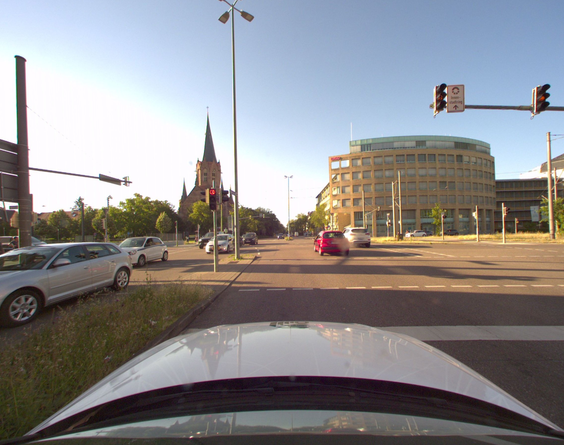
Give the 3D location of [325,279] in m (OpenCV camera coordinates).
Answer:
(1.37, 1.75, 7.35)

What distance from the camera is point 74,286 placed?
5.38 metres

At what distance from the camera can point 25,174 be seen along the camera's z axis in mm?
13676

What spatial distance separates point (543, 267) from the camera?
8.67m

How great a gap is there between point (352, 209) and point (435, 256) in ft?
172

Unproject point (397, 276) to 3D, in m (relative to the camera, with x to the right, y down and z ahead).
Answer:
(3.67, 1.71, 7.48)

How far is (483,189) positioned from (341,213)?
38.5m

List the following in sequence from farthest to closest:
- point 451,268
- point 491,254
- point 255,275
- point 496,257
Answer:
point 491,254
point 496,257
point 451,268
point 255,275

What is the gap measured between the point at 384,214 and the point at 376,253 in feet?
173

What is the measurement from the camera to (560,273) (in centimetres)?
766

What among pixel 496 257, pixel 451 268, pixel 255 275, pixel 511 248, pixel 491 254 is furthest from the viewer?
pixel 511 248

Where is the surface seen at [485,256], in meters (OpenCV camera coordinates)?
(10.56, 1.76, 12.21)

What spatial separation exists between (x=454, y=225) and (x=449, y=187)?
9.85 m

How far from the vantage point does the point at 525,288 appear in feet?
19.0

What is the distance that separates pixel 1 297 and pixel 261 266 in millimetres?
7341

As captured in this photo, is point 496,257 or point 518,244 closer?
point 496,257

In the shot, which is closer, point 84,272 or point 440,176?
point 84,272

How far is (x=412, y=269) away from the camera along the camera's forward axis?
880cm

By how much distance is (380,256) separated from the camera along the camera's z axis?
13132 millimetres

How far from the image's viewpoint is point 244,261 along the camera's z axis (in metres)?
12.2

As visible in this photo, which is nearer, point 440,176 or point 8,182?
point 8,182

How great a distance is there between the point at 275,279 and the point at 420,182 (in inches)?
2571

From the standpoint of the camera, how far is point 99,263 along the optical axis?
612 centimetres
